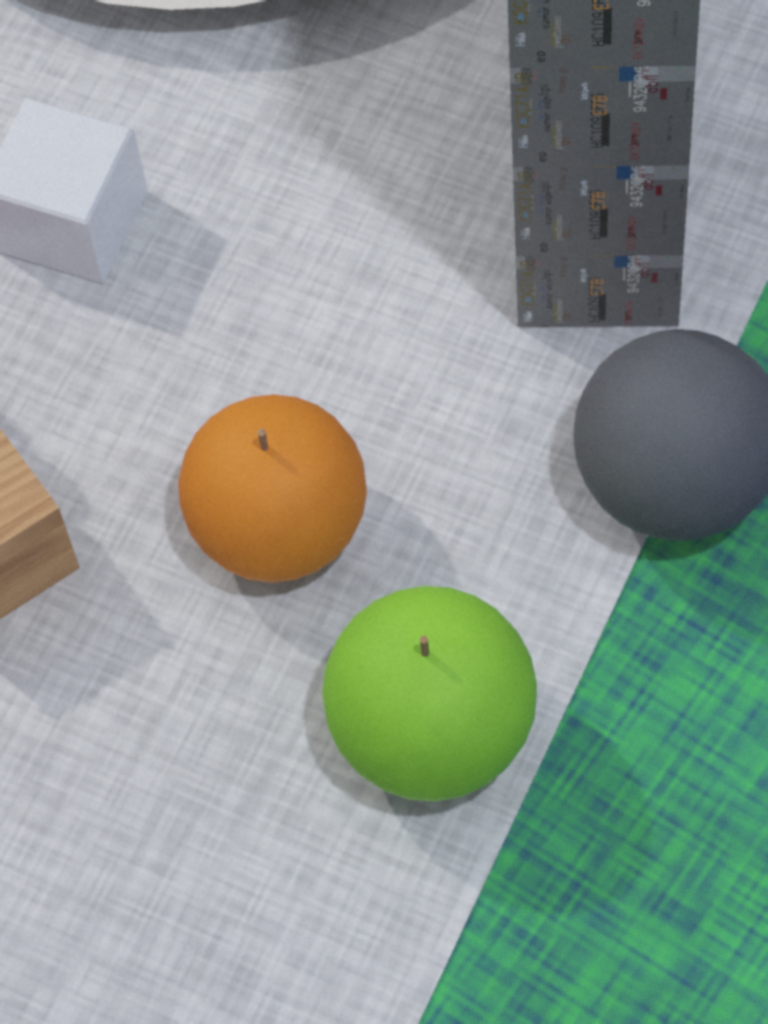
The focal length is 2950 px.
From the ball seen at x=675, y=434 to the point at x=552, y=202 it is 84 mm.
Of the ball seen at x=675, y=434 and the point at x=705, y=64, the more distant from the viewpoint is the point at x=705, y=64.
Relative to the camera, the point at x=169, y=290 sits at a depth of 1003 mm.
The z-distance from the camera to the point at x=552, y=202 is 918 mm.
